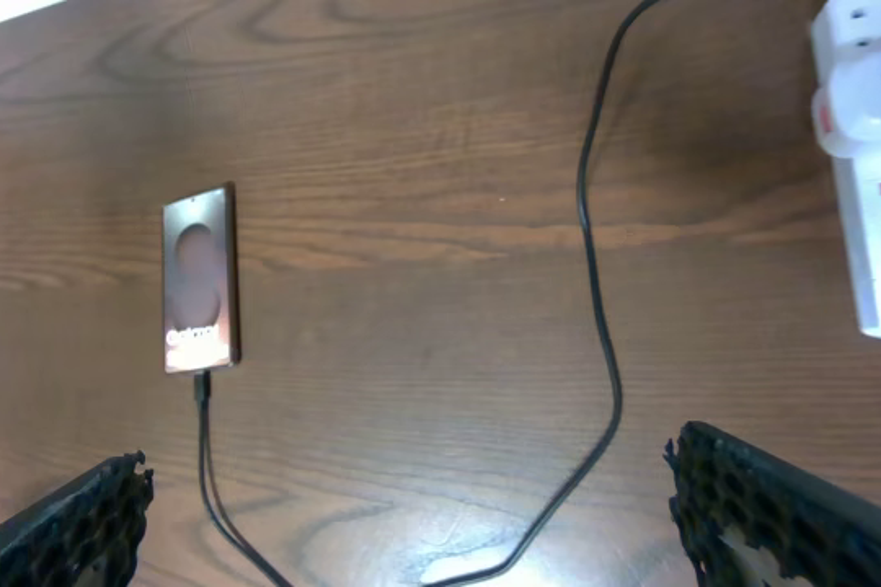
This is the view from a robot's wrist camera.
[request] Estimate the camera's range to the phone at <203, 343>.
[reply] 45.4 cm
[request] How far away from the viewer does the white adapter at <862, 26> sit?
[reply] 30.3 cm
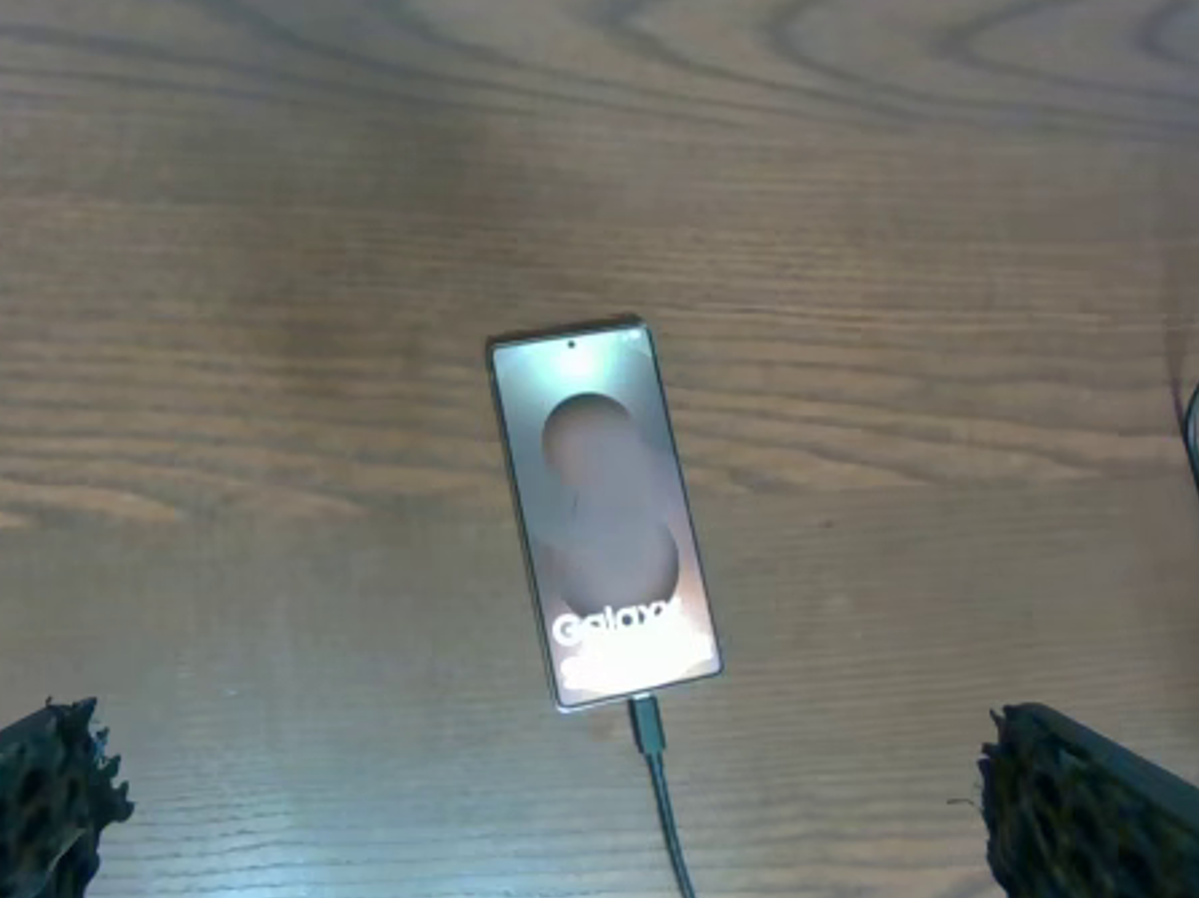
[request] Estimate the camera's range to the phone at <580, 398>.
[reply] 39.1 cm
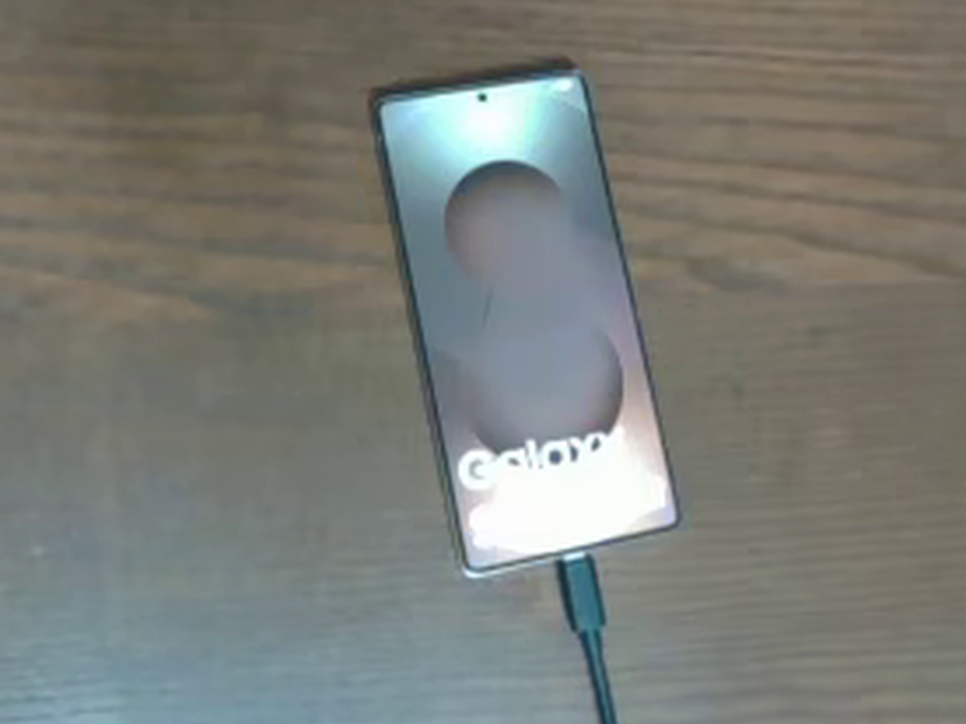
[request] Estimate the camera's range to the phone at <495, 173>.
[reply] 39.1 cm
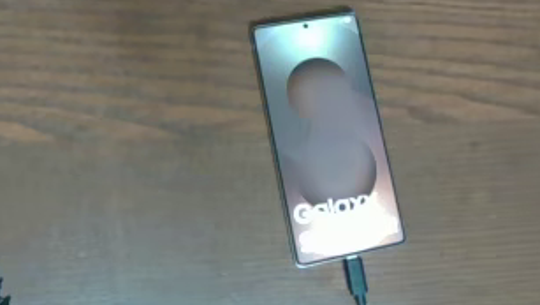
[request] Estimate the camera's range to the phone at <312, 62>.
[reply] 39.1 cm
